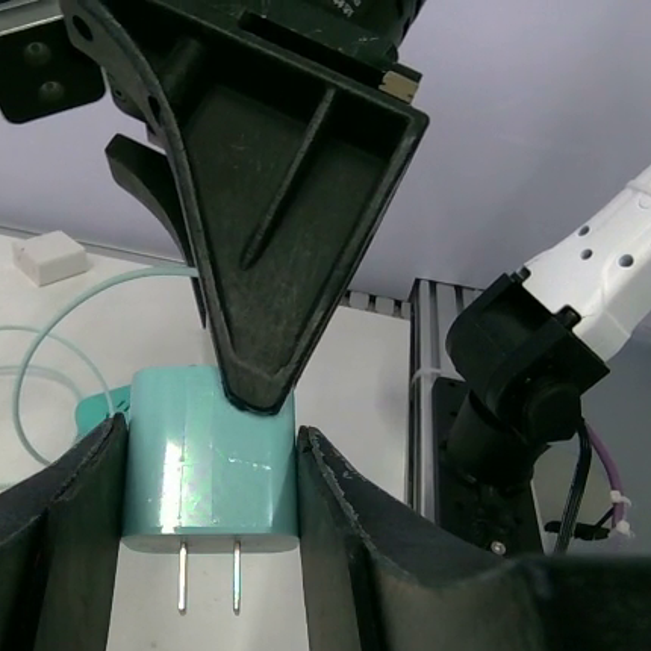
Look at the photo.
[request] If the image were flipped so that left becomes right, which side of the plug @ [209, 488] would the white adapter be on, right or left?
A) right B) left
[reply] A
[request] Which side of the plug, left or right in the camera view, faces away from the white adapter?
A) right B) left
[reply] A
[request] Which is safer from a crop that removes the bottom part of the photo, the plug or the white adapter?
A) the white adapter B) the plug
[reply] A
